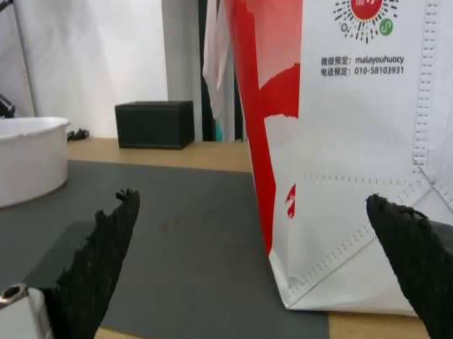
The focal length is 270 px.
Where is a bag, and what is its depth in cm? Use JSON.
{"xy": [369, 98], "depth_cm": 21.0}
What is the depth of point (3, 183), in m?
0.45
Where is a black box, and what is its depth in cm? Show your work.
Location: (148, 124)
Endpoints: (117, 126), (193, 124)
Size in the image = sqrt((193 - 117)^2 + (126 - 124)^2) = 76 px
Actual size ≈ 22.5 cm
Depth = focal length * actual size / size in the image = 270 * 22.5 / 76 = 79.9 cm
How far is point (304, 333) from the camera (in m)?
0.24
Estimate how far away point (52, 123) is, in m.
0.59
